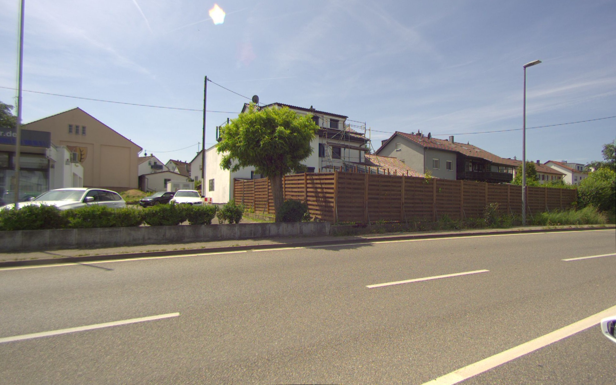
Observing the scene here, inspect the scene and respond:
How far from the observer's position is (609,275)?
20.3ft

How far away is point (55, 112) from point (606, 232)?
57.5 meters

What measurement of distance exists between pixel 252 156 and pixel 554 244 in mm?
9919

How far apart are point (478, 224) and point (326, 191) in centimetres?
787

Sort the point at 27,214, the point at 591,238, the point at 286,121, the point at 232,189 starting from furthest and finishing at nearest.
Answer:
the point at 232,189
the point at 591,238
the point at 286,121
the point at 27,214

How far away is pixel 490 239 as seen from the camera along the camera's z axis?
10.8 meters

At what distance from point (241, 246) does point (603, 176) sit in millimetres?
24114

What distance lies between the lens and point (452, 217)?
14314mm

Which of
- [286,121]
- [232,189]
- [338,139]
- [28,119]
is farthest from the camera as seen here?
[28,119]

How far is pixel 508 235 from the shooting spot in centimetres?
1170

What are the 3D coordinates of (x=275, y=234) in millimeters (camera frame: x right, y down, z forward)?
(-1143, 1220, 10260)

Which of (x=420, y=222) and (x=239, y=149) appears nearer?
(x=239, y=149)

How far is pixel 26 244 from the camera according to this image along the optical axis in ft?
24.3

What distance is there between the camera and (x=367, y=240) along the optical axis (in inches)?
385

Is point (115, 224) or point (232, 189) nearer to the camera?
point (115, 224)

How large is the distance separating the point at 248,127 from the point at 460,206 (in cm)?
1029

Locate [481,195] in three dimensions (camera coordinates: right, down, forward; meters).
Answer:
(8.35, 0.04, 15.44)

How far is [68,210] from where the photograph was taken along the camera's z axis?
789cm

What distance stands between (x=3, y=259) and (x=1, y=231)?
1.50 m

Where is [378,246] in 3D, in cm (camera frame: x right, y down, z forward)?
(191, 140, 885)

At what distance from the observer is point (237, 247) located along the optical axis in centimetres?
831

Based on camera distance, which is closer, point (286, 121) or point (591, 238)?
point (286, 121)

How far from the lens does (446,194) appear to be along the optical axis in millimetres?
14260
